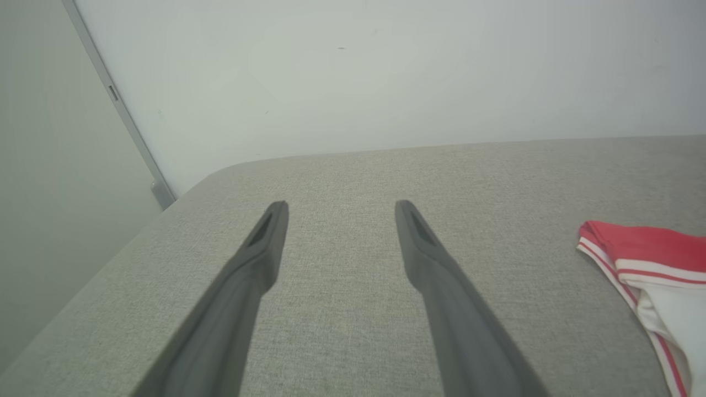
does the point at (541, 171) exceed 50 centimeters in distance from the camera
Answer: no
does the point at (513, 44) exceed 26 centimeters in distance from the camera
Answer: yes
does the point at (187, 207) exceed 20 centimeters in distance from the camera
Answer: yes
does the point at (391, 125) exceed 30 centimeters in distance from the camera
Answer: yes
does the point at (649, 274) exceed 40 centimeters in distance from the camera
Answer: no
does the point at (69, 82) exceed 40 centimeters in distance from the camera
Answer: yes
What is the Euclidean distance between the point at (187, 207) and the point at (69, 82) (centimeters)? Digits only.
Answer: 53.0
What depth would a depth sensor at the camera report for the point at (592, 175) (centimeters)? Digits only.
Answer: 31.6
